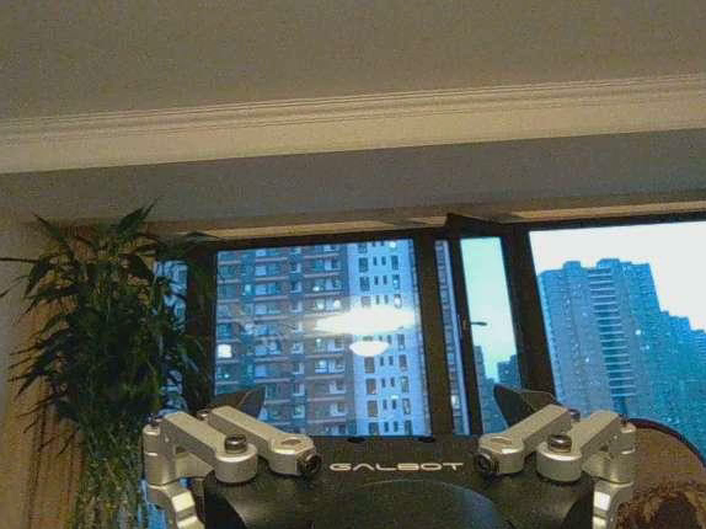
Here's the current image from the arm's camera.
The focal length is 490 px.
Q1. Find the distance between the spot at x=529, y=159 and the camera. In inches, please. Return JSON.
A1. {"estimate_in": 80.6}

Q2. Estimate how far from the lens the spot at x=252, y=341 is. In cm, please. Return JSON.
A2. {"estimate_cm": 244.1}

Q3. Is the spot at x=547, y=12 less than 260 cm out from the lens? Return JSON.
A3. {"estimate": true}

